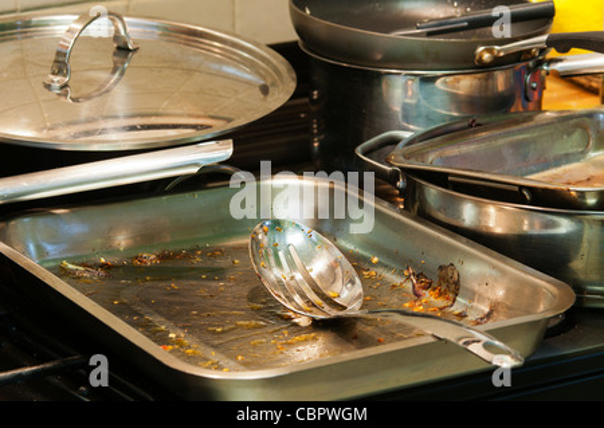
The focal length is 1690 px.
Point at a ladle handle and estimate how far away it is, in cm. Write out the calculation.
Position in the image: (457, 336)
Edge pixels: (364, 311), (524, 360)
Apparent span = sqrt((524 - 364)^2 + (360 - 311)^2) = 167 px
Real span: about 12.1 cm
Depth = focal length * real span / apparent span = 1690 * 12.1 / 167 = 122.4 cm
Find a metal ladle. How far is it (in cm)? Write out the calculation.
Position in the image: (341, 287)
Edge pixels: (250, 244), (518, 365)
Apparent span = sqrt((518 - 250)^2 + (365 - 244)^2) = 294 px
Real span: about 24.9 cm
Depth = focal length * real span / apparent span = 1690 * 24.9 / 294 = 143.1 cm
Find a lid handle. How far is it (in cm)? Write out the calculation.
Position in the image: (69, 43)
Edge pixels: (44, 79), (122, 18)
Apparent span = sqrt((122 - 44)^2 + (79 - 18)^2) = 99 px
Real span: about 9.6 cm
Depth = focal length * real span / apparent span = 1690 * 9.6 / 99 = 163.9 cm
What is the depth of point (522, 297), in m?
1.36
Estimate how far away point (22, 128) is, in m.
1.54
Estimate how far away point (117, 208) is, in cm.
150.8
